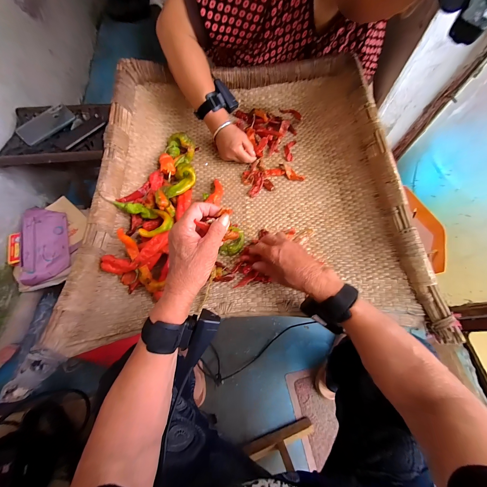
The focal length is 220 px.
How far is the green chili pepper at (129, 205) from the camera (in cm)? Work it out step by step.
Edges: (103, 199), (158, 216)
Real span ≈ 11.5 cm
Apparent span = √((158 - 103)² + (216 - 199)²) = 58 px
Distance from the camera = focal length · real span / apparent span = 220 · 11.5 / 58 = 43.6 cm
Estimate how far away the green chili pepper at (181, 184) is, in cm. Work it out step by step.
Edges: (190, 164), (169, 198)
Real span ≈ 8.8 cm
Apparent span = √((190 - 169)² + (198 - 164)²) = 40 px
Distance from the camera = focal length · real span / apparent span = 220 · 8.8 / 40 = 48.4 cm
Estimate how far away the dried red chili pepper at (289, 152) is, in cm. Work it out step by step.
Edges: (292, 140), (288, 162)
Real span ≈ 5.8 cm
Apparent span = √((292 - 288)² + (162 - 140)²) = 22 px
Distance from the camera = focal length · real span / apparent span = 220 · 5.8 / 22 = 58.0 cm
